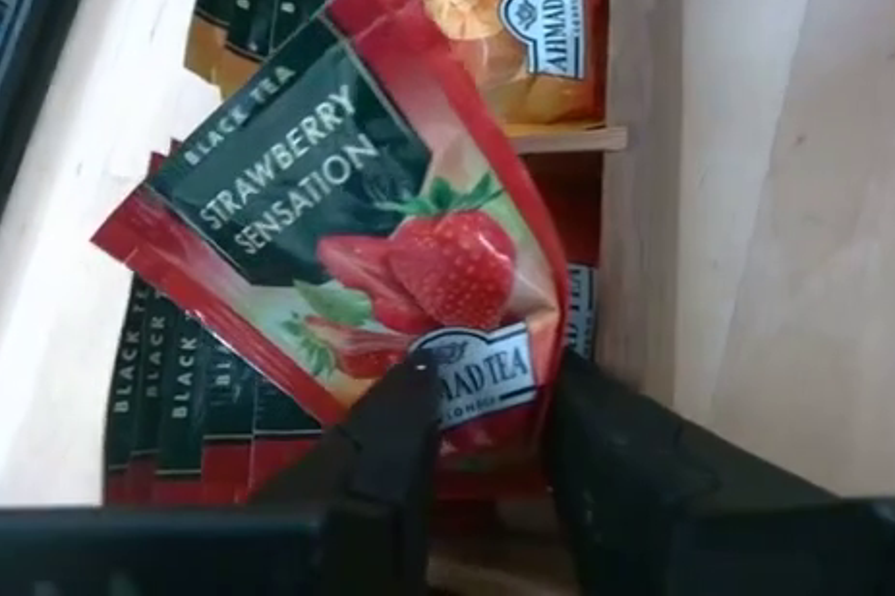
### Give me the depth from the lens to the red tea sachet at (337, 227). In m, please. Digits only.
0.094

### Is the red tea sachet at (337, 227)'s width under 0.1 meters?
Yep

